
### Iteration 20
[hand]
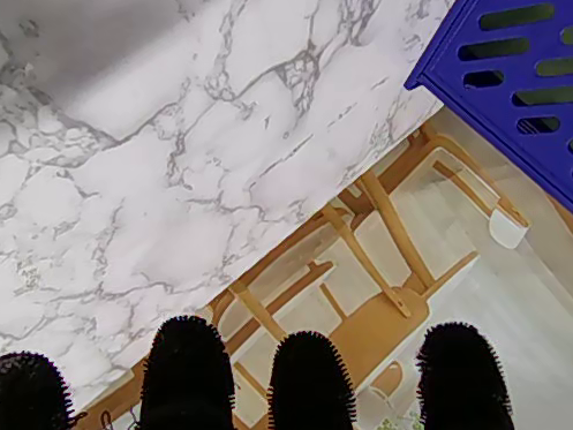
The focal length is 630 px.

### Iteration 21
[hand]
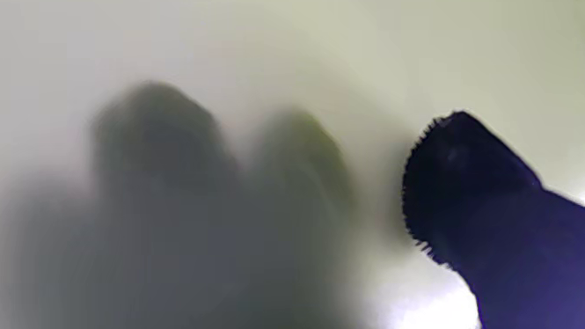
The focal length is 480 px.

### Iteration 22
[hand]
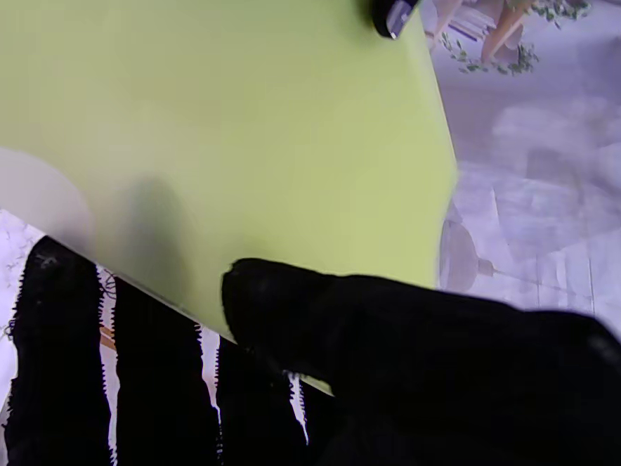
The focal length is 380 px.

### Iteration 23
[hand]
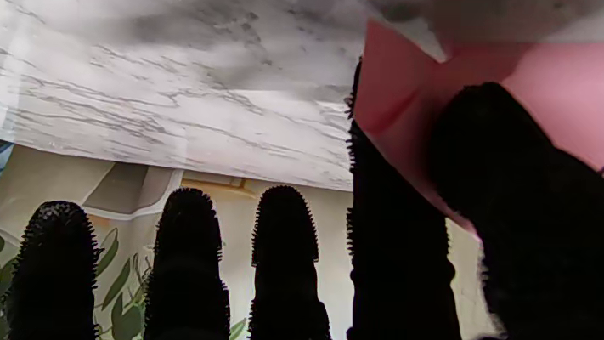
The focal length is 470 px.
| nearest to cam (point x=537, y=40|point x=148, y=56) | Point x=537, y=40 |
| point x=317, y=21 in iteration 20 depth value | 28.3cm |
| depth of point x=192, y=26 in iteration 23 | 11.8cm |
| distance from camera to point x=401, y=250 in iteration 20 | 66.4cm |
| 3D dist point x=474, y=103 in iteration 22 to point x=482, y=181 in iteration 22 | 20.9cm |
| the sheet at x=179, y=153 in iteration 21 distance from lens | 7.8cm |
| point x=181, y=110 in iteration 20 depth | 25.5cm |
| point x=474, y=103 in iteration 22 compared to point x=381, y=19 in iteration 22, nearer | Point x=381, y=19 in iteration 22 |
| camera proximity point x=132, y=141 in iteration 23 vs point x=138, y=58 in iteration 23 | Point x=138, y=58 in iteration 23 |
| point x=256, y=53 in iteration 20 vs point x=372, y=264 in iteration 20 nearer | Point x=256, y=53 in iteration 20 |
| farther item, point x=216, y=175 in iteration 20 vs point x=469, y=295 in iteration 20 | Point x=469, y=295 in iteration 20 |
